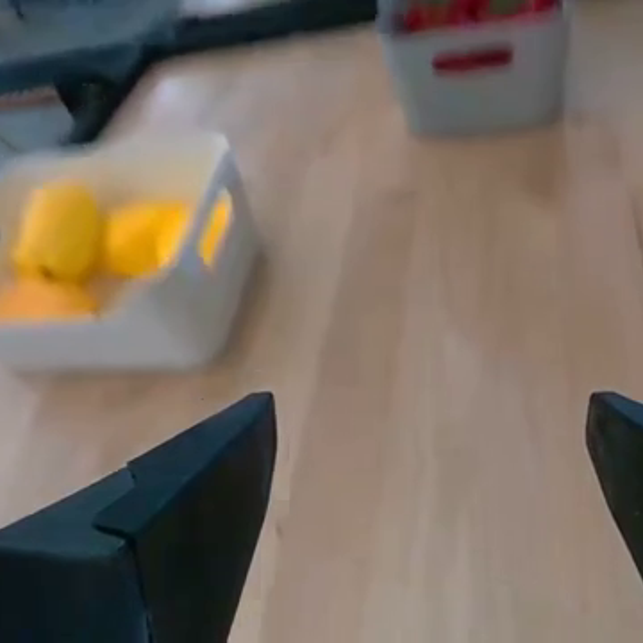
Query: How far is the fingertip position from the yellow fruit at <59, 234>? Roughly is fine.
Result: Estimated at 35 cm.
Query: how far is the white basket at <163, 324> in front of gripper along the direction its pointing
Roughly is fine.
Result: Looks like 21 cm.
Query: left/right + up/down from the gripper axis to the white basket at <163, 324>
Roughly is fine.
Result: Move the gripper 13 cm to the left and 5 cm down.
